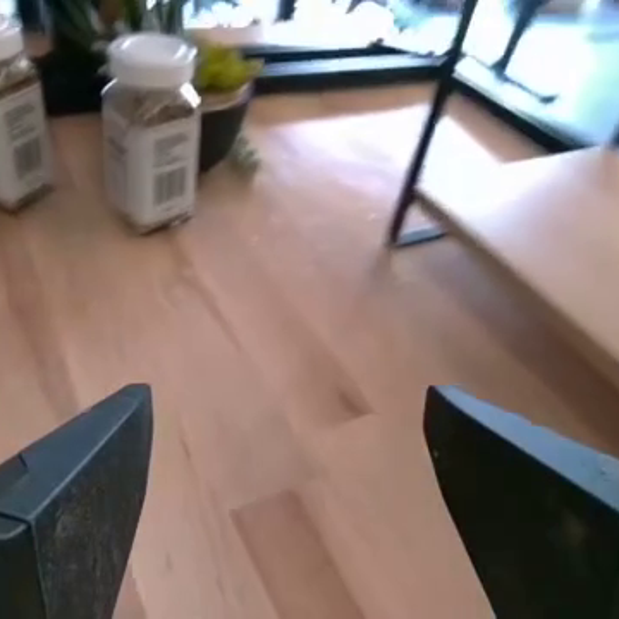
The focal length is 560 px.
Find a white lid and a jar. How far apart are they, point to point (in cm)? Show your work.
White lid: at (150, 57), depth ≈ 28.4 cm
Jar: at (150, 95), depth ≈ 29.2 cm
Difference across the image ≈ 1.6 cm
Depth difference = 29.2 - 28.4 = 0.8 cm
Total distance = √(difference across the image² + depth difference²) = √(1.6² + 0.8²) = 1.8 cm
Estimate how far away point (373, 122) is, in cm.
50.9
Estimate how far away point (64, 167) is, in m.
0.400
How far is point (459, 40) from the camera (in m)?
0.285
